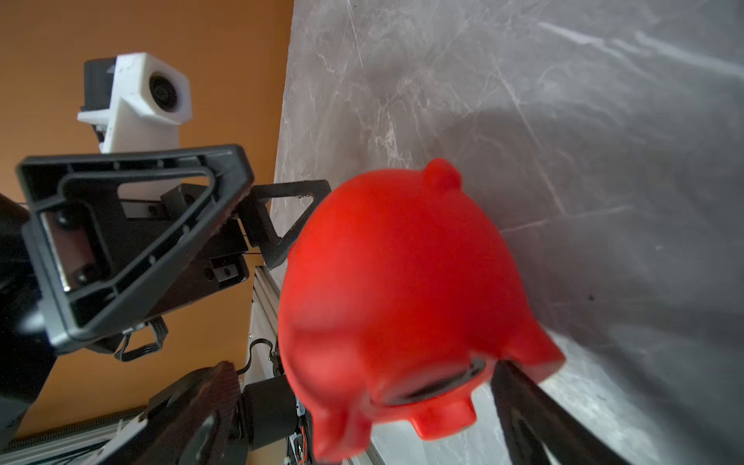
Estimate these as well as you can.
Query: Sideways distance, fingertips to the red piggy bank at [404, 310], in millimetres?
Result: Right 12 millimetres.
